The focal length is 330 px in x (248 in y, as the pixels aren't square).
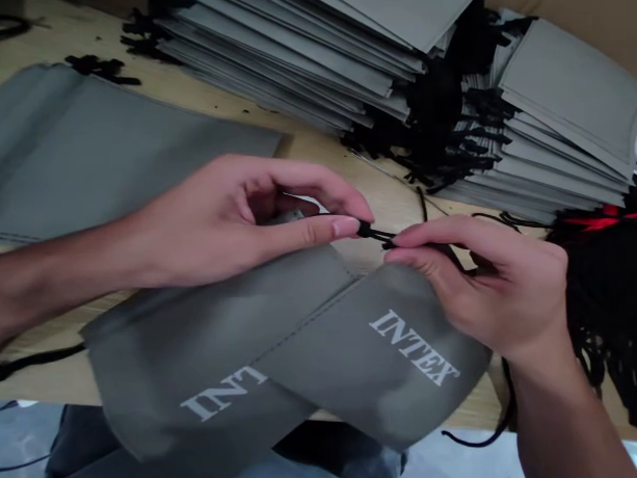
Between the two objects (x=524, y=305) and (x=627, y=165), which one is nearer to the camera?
(x=524, y=305)

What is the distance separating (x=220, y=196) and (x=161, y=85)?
237 mm

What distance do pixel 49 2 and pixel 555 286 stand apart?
499 mm

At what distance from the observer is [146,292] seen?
237mm

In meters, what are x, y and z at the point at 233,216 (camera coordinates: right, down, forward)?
(-0.040, -0.015, 0.167)

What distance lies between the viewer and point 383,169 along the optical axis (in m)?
0.327

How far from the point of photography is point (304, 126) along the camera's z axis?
1.071 feet

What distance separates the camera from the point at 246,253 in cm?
15.8

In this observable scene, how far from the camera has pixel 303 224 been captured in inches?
6.91

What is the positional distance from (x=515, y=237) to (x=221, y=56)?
27.6 cm

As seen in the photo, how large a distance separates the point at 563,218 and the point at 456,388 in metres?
0.278

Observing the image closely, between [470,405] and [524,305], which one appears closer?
[524,305]

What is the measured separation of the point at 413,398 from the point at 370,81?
312 mm

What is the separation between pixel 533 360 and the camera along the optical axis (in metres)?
0.179

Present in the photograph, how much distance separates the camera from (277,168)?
0.173m

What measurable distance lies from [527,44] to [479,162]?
18.1cm

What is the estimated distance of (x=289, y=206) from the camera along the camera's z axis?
8.43 inches

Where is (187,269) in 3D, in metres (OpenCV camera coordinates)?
(-0.057, 0.017, 0.157)

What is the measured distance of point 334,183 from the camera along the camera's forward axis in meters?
0.183

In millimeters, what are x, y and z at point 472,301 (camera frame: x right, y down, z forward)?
(86, 47, 174)
